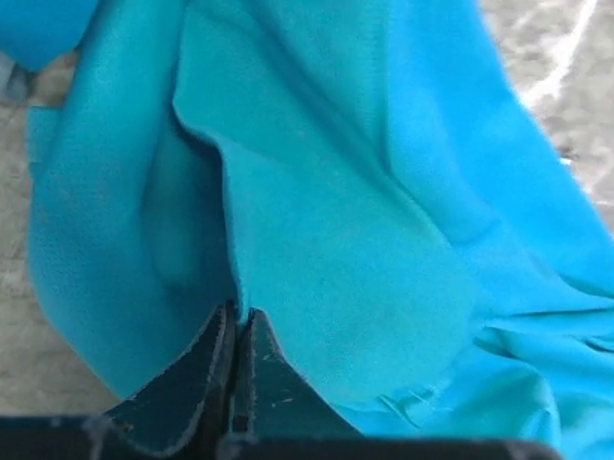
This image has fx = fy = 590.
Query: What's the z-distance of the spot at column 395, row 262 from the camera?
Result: Around 21.1 centimetres.
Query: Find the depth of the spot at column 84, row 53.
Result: Around 15.6 centimetres.
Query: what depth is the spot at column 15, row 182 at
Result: Around 16.4 centimetres.
